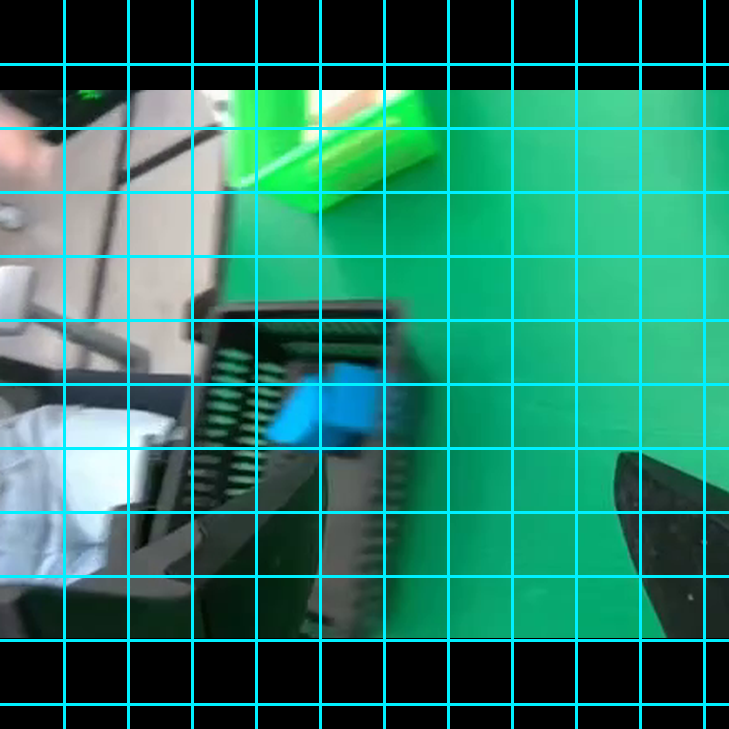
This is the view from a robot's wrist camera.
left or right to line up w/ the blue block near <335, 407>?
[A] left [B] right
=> A
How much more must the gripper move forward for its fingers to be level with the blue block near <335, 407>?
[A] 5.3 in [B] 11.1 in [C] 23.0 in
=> A
